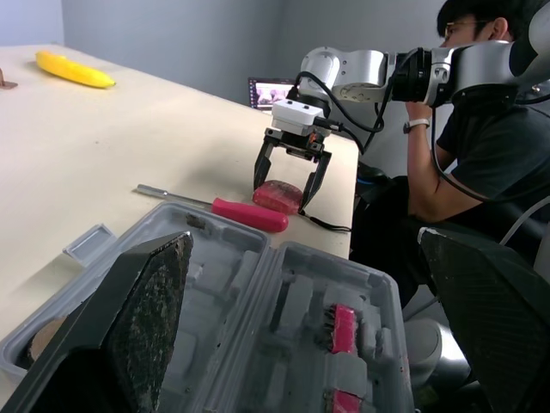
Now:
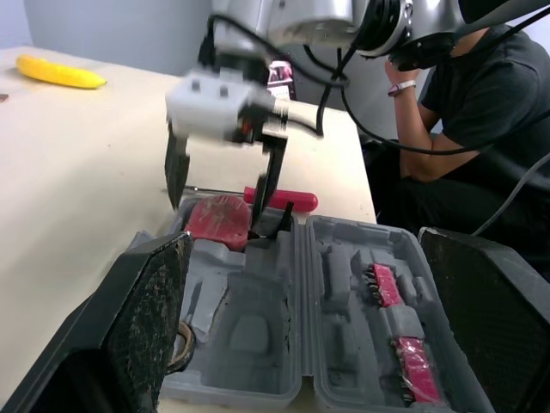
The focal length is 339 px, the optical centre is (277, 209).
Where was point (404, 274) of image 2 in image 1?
[368, 322]
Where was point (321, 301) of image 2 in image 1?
[262, 332]
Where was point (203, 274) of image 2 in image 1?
hidden
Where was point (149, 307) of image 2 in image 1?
on the gripper
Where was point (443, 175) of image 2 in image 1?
[450, 220]
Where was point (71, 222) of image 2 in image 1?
[33, 213]
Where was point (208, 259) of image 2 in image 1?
hidden
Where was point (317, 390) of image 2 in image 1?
out of view
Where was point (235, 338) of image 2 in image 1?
hidden
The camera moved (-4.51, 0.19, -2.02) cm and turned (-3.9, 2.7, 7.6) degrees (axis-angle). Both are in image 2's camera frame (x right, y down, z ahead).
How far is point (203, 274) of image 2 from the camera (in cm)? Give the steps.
Match in image 1: hidden, so can't triangulate
Estimated depth ≈ 27.7 cm
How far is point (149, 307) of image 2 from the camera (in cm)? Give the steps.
Match in image 1: it moves with the camera, so can't triangulate
Estimated depth ≈ 7.0 cm
